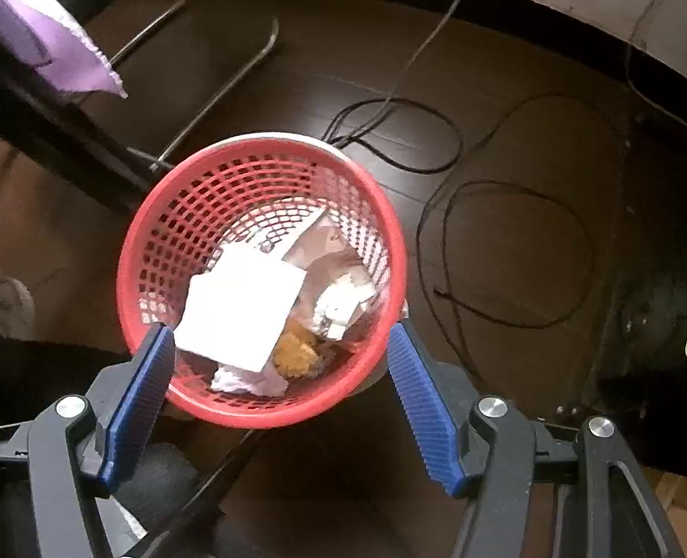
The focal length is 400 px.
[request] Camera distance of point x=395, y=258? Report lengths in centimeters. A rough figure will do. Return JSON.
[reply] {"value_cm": 24}
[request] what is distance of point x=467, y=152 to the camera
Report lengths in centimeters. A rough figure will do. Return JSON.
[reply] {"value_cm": 71}
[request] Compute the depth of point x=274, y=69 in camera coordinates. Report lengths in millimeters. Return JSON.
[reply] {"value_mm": 802}
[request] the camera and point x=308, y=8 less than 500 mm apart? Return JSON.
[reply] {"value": false}
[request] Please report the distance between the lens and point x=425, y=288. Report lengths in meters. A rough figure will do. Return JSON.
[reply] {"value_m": 0.67}
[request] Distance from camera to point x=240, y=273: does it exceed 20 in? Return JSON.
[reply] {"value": false}
